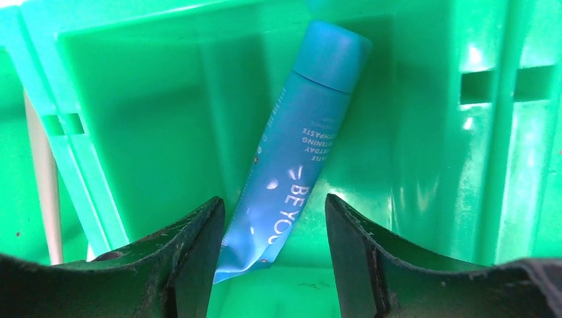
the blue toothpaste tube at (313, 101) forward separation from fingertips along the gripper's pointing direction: 1cm.
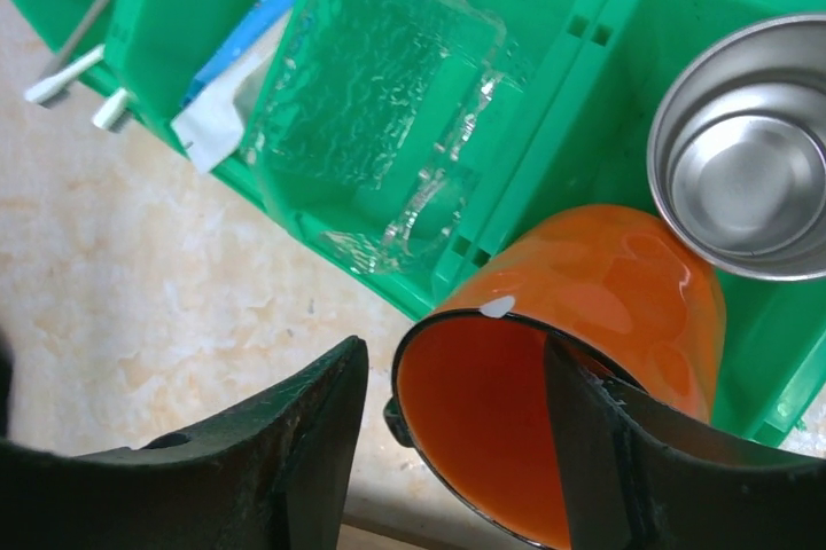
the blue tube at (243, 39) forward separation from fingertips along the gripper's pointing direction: 21cm.
